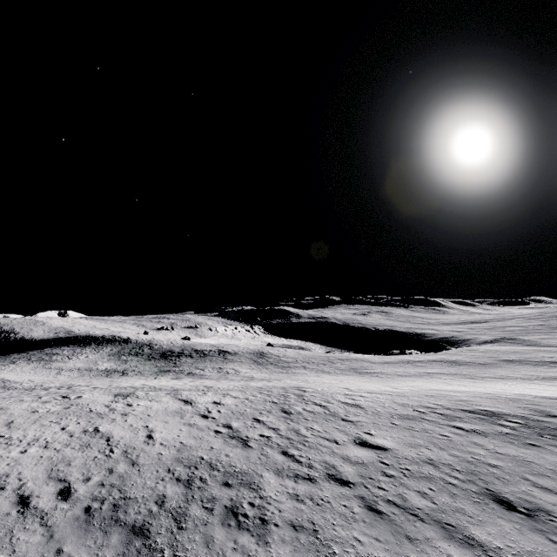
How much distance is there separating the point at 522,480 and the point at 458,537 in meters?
4.36

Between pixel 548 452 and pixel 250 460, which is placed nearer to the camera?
pixel 250 460

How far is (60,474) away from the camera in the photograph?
31.6ft

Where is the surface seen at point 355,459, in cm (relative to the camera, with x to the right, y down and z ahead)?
(301, 707, 1090)

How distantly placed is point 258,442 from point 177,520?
485 cm

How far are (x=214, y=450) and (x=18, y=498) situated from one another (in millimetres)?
6062

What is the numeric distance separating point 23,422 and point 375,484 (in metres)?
17.0

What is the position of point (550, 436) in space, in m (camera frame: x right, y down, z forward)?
(12.70, 7.37, 13.00)

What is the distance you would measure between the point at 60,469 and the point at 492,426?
759 inches

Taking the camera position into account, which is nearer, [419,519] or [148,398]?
[419,519]

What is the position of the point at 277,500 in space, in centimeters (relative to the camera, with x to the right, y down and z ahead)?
(-4, 681, 853)

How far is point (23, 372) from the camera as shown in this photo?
45.8m

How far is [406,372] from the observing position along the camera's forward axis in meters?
42.8

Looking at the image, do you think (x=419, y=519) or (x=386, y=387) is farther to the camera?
(x=386, y=387)

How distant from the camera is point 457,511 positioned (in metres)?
8.15

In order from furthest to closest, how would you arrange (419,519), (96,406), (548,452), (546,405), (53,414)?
(546,405)
(96,406)
(53,414)
(548,452)
(419,519)

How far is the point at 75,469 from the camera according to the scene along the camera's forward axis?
994 cm

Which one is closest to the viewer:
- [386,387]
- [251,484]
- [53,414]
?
[251,484]

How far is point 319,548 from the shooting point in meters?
6.89

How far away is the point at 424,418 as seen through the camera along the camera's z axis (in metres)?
15.5

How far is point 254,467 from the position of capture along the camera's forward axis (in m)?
10.2

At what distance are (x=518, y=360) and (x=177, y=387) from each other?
58.8 metres

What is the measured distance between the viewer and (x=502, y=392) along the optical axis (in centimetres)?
2356
